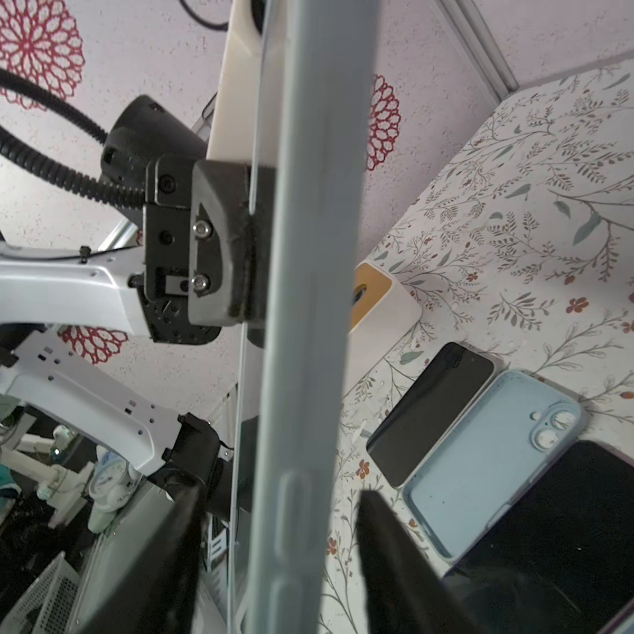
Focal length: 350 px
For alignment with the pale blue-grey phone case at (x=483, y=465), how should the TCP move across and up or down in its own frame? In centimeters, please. right 16.6, then down 15.0
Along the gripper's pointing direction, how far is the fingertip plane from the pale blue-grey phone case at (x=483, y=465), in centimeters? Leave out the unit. 14.8
